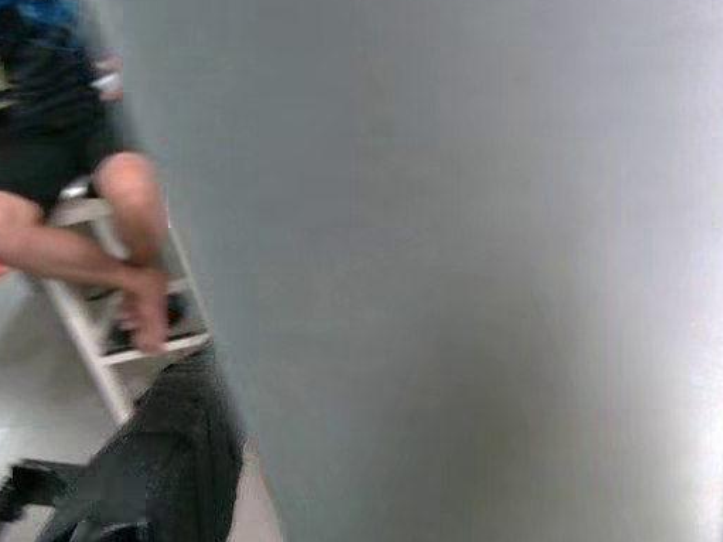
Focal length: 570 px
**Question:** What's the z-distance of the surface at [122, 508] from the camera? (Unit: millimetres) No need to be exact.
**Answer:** 60 millimeters

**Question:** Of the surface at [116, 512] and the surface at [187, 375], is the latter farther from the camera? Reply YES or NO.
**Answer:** YES

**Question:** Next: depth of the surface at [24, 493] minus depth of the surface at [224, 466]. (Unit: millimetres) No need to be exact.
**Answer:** 149 millimeters

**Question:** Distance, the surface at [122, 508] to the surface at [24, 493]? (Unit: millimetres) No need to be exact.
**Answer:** 208 millimeters

